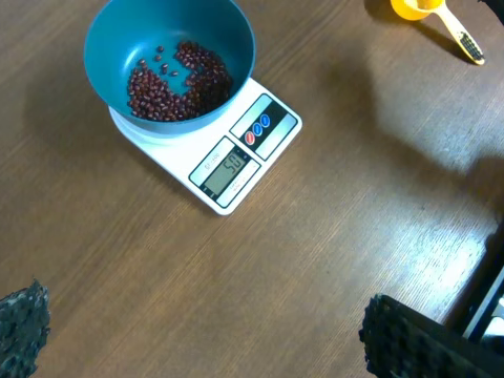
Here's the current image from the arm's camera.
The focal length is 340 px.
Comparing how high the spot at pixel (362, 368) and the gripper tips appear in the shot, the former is lower.
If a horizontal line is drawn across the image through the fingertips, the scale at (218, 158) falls above it.
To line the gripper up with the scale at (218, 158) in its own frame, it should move 1 centimetre right and 7 centimetres down.
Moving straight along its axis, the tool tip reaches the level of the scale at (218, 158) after 30 centimetres.
